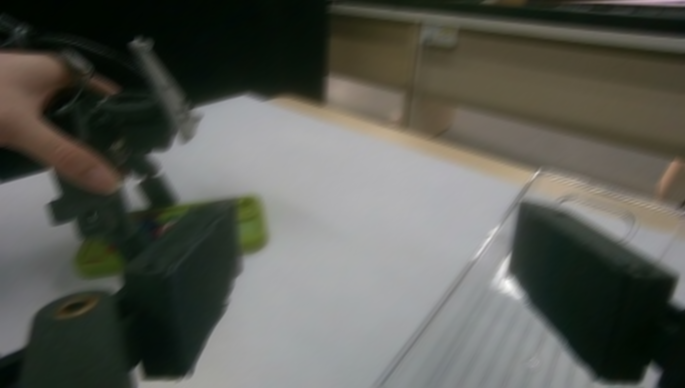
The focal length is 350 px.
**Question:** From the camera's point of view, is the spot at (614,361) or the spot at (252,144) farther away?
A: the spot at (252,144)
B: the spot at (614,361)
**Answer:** A: the spot at (252,144)

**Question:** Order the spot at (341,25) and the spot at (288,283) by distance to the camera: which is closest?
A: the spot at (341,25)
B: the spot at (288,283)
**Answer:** B: the spot at (288,283)

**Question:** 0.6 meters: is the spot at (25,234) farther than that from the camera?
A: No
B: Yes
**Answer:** A: No

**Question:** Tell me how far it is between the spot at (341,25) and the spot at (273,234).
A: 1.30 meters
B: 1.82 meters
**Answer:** B: 1.82 meters

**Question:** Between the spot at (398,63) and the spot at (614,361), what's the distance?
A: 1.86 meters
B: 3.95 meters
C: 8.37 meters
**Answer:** A: 1.86 meters

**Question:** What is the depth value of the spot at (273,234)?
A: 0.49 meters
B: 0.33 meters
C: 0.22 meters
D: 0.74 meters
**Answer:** B: 0.33 meters

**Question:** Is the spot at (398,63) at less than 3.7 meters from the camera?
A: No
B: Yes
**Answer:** B: Yes

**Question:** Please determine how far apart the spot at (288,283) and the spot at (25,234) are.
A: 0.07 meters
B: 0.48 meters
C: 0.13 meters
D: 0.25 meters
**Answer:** D: 0.25 meters

